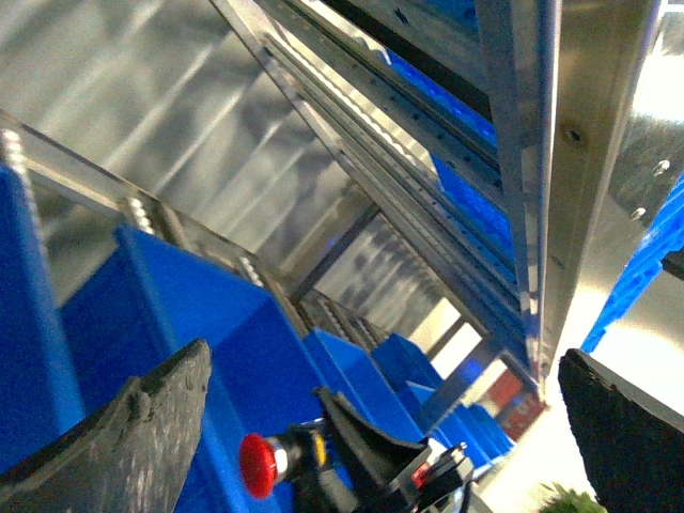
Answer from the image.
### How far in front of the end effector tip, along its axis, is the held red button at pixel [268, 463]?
about 105 mm

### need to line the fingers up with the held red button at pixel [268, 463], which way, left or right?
left

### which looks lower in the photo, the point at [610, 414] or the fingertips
the point at [610, 414]

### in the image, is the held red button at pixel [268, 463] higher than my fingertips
no

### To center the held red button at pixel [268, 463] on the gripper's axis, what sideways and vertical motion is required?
59 mm to the left, then 193 mm down

